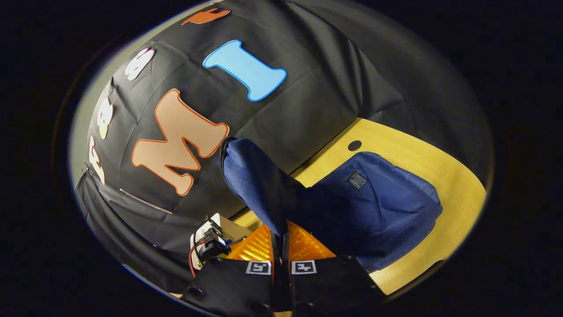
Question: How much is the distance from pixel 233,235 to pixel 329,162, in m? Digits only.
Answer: 0.409

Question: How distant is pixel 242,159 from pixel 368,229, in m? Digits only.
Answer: 0.256

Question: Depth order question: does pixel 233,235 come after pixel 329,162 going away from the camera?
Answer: no

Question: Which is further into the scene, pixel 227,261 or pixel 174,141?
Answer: pixel 174,141

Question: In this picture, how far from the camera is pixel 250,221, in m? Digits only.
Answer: 0.510

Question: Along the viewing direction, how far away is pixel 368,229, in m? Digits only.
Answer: 0.196

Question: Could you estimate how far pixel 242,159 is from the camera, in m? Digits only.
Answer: 0.109

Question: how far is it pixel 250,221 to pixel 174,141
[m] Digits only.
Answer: 0.431

